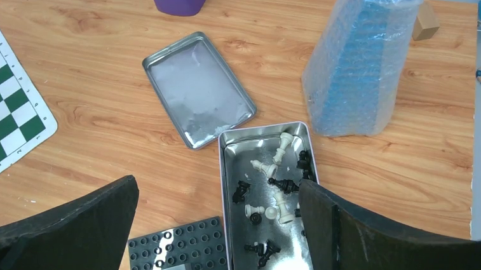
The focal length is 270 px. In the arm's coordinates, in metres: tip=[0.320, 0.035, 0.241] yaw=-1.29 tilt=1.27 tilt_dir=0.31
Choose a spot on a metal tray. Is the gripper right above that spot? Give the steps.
Metal tray: pixel (207, 102)
Where the gripper would land: (242, 228)
Gap right in the image ≈ -0.051 m
Gap up in the image ≈ 0.191 m
Image right, in the arm's axes = (cos(yaw), sin(yaw)) = (cos(-1.29), sin(-1.29)) = (0.277, -0.961)
Image up, in the arm's axes = (-sin(yaw), cos(yaw)) = (0.961, 0.277)
Move = gap right * image right + gap up * image up = -0.051 * (0.277, -0.961) + 0.191 * (0.961, 0.277) = (0.169, 0.102) m
Target = tip + move = (0.320, 0.035) + (0.169, 0.102) = (0.489, 0.137) m
Length of the move = sqrt(0.169^2 + 0.102^2) = 0.197 m
Lined up (within 0.02 m)? 0.197 >= 0.02, so no
